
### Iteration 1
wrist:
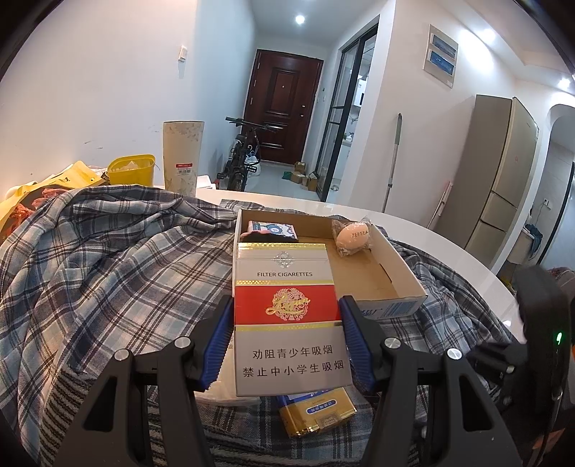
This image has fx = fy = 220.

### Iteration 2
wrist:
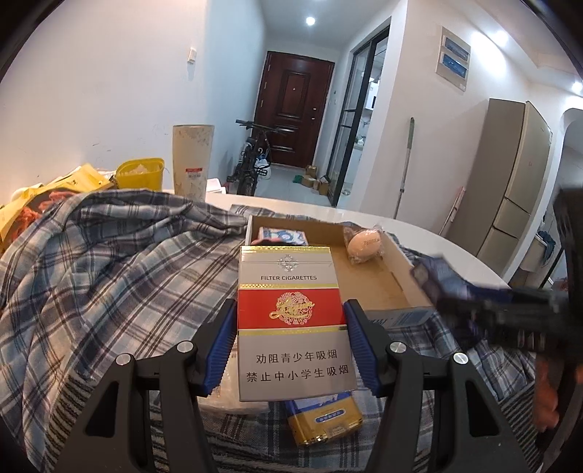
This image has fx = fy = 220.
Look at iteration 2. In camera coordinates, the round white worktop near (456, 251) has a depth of 52.1cm.
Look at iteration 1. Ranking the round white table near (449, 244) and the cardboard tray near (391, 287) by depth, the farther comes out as the round white table.

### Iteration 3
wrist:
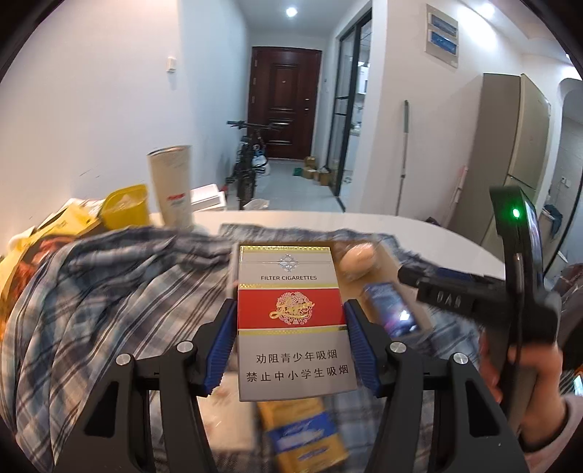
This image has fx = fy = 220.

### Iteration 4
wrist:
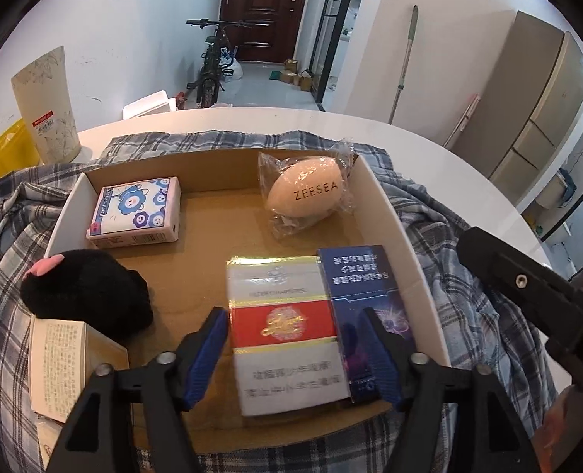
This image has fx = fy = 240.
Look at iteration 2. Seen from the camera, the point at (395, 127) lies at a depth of 127.6cm.
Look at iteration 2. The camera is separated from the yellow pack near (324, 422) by 12.8cm.
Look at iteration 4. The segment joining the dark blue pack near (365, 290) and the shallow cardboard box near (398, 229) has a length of 4.8cm.
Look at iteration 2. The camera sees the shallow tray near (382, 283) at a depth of 31.8cm.
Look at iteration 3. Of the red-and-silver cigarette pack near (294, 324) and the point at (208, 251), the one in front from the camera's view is the red-and-silver cigarette pack near (294, 324).
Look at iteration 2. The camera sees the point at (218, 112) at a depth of 163.0cm.
